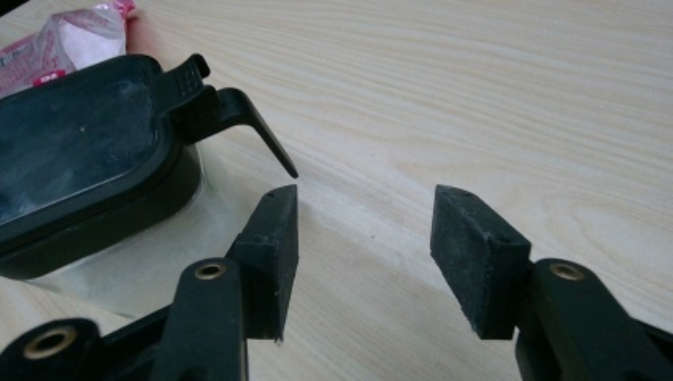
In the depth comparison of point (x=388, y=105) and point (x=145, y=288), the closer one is point (x=145, y=288).
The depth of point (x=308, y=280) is 17 cm.
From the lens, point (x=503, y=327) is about 7 cm away.
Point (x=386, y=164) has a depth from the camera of 20 cm.
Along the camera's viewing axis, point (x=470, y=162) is 19 cm out.
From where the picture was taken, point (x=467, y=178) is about 19 cm away.
